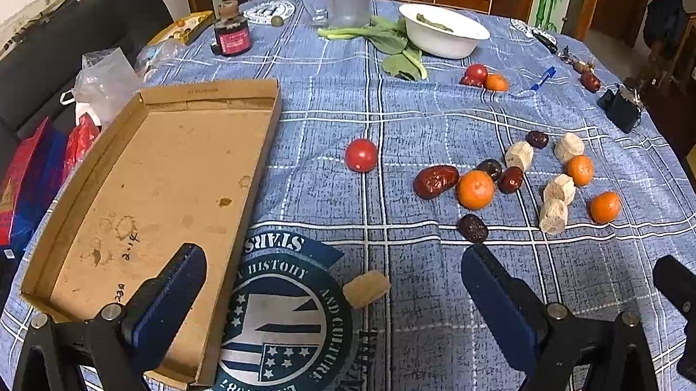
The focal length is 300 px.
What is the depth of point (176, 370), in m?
0.150
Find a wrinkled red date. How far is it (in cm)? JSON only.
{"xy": [436, 181], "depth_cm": 24.1}
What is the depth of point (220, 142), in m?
0.310
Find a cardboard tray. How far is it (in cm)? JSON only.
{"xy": [164, 180], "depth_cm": 27.2}
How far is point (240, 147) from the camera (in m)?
0.305
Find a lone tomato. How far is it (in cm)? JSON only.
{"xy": [361, 154], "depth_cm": 26.7}
